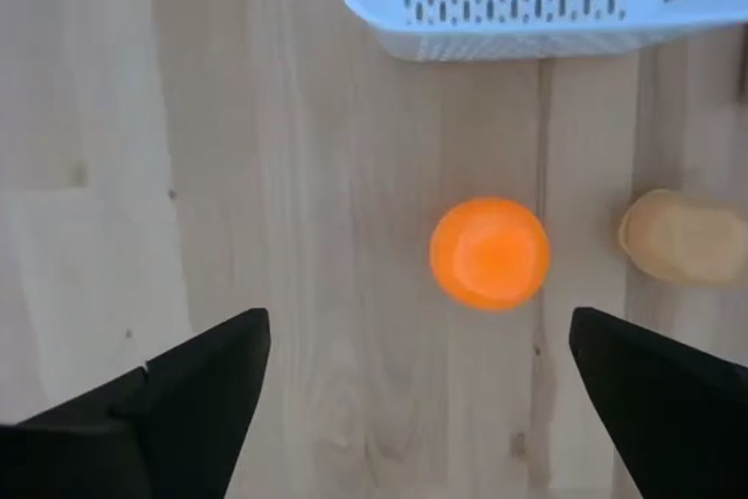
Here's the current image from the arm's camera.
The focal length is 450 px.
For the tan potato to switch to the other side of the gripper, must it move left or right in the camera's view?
left
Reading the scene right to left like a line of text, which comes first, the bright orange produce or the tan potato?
the tan potato
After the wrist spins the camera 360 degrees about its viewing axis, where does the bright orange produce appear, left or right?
right
